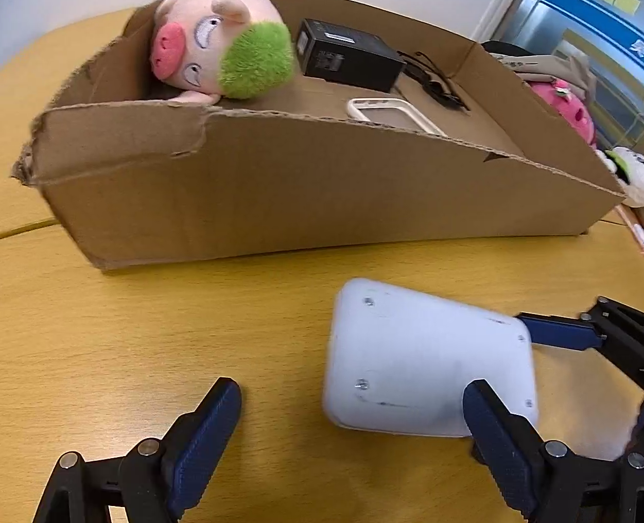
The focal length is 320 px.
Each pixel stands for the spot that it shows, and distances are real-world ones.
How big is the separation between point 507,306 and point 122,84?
296mm

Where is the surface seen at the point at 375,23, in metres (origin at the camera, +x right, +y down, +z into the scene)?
(0.063, -0.331, 0.340)

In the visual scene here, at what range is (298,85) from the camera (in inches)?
10.43

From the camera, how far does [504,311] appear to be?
17.5 cm

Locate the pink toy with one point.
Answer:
(574,110)

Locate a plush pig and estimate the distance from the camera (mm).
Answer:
(219, 43), 169 mm

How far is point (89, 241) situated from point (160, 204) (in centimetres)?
4.3

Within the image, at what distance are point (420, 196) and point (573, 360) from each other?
0.557ft

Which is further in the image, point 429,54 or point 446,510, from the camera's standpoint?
point 429,54

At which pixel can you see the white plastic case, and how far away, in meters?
(430, 362), 0.116 meters

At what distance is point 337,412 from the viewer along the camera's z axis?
0.341 ft

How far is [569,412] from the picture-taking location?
14.1cm

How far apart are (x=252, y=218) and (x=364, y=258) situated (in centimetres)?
6.9

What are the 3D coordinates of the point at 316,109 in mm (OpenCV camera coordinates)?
(-7, -127, 243)

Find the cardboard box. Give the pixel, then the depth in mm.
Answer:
[306,192], 120 mm

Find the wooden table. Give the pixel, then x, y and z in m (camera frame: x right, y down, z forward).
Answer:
[126,352], at (-0.084, 0.036, 0.112)

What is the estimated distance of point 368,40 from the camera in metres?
0.293

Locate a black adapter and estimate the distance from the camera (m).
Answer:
(347, 53), 0.265 m

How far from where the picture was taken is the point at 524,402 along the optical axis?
0.368 feet

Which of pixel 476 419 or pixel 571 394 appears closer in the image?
pixel 476 419

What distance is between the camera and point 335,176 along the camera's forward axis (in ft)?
0.375

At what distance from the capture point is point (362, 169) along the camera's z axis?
0.114m
